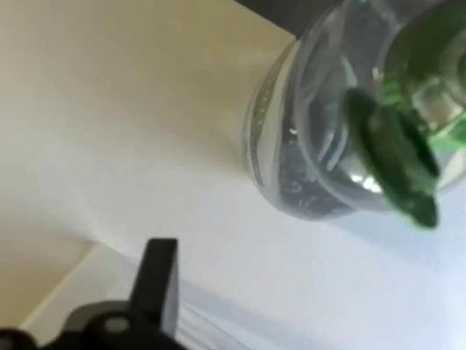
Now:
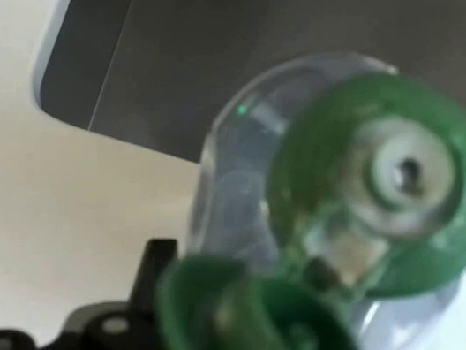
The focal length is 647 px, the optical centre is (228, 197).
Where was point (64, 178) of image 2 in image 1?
[157, 12]
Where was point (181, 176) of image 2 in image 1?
[258, 34]
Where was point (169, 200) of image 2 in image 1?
[248, 53]
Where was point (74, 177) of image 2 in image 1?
[166, 13]
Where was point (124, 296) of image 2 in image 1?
[189, 127]
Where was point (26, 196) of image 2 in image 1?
[122, 21]
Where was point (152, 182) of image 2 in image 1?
[232, 33]
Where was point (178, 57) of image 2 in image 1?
out of view
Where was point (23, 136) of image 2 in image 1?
out of view
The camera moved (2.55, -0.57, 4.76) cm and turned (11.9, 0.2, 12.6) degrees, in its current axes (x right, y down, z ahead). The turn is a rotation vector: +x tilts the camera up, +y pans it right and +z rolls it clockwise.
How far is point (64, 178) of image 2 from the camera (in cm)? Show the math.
In image 1: (157, 12)
Lens distortion: small
Without the rotation = (157, 12) rotated by (-11.9, -0.2, -12.6) degrees = (134, 169)
Disparity in x = 134 - 64 = 70 px
Pixels from centre = 134 - 228 = -94 px
Depth = (focal length * move right - pixels from centre * move ahead) / disparity = (647 * 2.55 - (-94) * 4.76) / 70 = (1649.85 - (-447.44)) / 70 = 2097.29 / 70 = 30.0 cm
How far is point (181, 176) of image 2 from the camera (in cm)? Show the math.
In image 1: (258, 34)
Lens distortion: small
Without the rotation = (258, 34) rotated by (-11.9, -0.2, -12.6) degrees = (234, 168)
Disparity in x = 234 - 181 = 53 px
Pixels from centre = 234 - 228 = 6 px
Depth = (focal length * move right - pixels from centre * move ahead) / disparity = (647 * 2.55 - 6 * 4.76) / 53 = (1649.85 - 28.56) / 53 = 1621.29 / 53 = 30.6 cm
